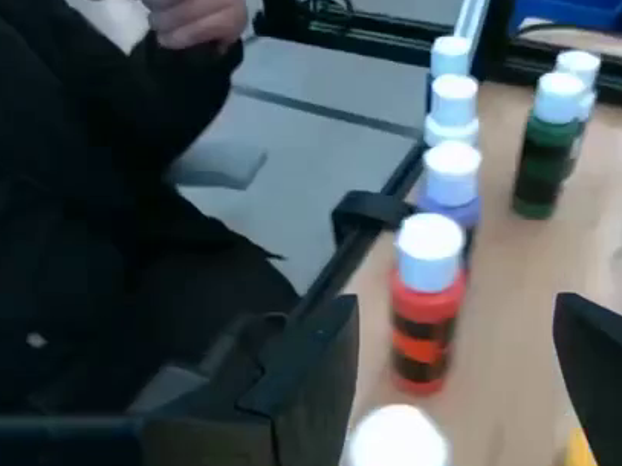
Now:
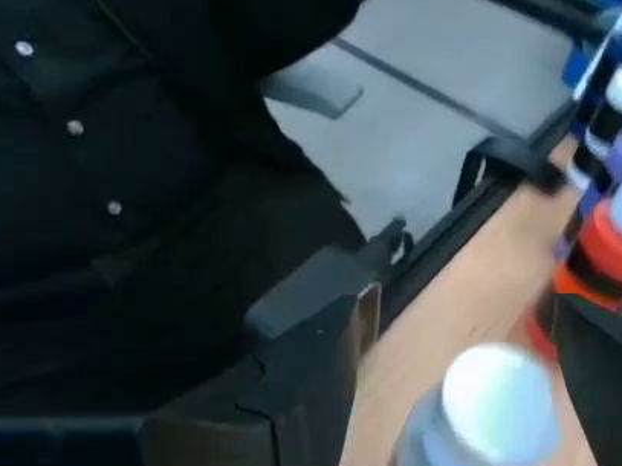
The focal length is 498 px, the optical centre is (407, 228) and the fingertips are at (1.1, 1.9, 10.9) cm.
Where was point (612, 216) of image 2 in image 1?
[403, 274]
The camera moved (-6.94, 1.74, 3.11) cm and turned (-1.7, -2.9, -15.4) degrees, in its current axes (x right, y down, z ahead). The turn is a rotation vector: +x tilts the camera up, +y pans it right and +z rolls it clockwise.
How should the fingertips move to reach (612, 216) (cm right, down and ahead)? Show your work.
Same point in image 1: (403, 274)
Lens distortion: small
With the camera's turn undone = (403, 274) rotated by (1.7, 2.9, 15.4) degrees = (418, 260)
Parallax in x = 418 - 612 = -194 px
Pixels from centre = 418 - 407 = 11 px
Depth = (focal length · move right - pixels from centre · move ahead) / parallax = (498 · (-6.94) - 11 · 3.11) / (-194) = (-3456.12 - 34.21) / (-194) = -3490.33 / (-194) = 18.0 cm
Right of the camera = (x - centre x) · depth / focal length = (612 - 407) · 18.0 / 498 = 7.4 cm
Down from the camera = (y - centre y) · depth / focal length = (216 - 228) · 18.0 / 498 = -0.4 cm
Offset = (right, down, depth) - fingertips = (7.4, -0.4, 18.0) - (1.1, 1.9, 10.9) = (6.3, -2.3, 7.1) cm
Between the fingers? no
